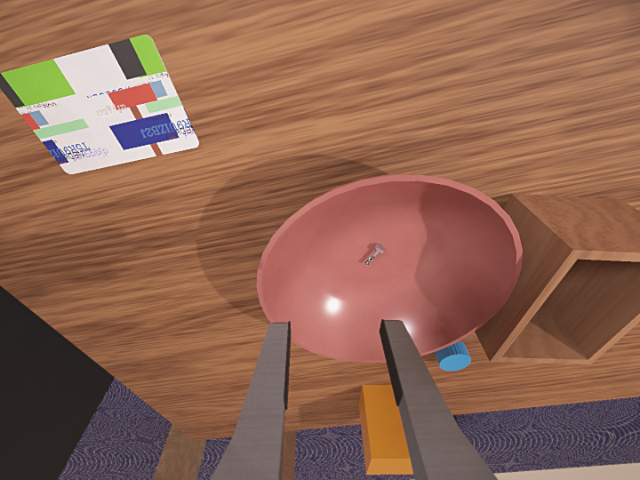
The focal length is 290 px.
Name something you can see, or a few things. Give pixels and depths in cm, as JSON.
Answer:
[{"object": "card", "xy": [102, 105], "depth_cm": 15.4}, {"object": "cap", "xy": [453, 356], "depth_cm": 27.5}, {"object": "bowl", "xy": [412, 282], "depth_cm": 22.7}, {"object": "bin", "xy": [582, 293], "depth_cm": 20.8}, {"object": "block", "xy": [382, 432], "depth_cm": 29.7}, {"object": "bolt", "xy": [376, 252], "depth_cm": 20.6}]

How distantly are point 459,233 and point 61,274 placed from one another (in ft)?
0.962

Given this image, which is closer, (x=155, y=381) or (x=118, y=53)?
(x=118, y=53)

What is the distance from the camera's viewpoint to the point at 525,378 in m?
0.328

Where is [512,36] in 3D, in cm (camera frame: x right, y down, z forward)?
(9.0, -9.6, 13.8)

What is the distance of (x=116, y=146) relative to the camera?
0.550 feet

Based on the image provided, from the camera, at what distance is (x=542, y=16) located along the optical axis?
13.4 cm

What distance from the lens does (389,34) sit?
0.138 metres

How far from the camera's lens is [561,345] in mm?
210

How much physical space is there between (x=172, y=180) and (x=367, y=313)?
0.169 meters

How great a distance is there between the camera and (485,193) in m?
0.188

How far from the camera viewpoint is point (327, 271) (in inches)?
8.74

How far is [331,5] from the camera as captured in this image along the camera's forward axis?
5.16 inches

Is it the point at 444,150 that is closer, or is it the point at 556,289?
the point at 444,150

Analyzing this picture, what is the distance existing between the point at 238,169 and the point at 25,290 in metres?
0.216

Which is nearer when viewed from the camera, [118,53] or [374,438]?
[118,53]

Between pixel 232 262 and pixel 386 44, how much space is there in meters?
0.168

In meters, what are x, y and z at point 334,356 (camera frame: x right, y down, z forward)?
(0.011, 0.087, 0.220)
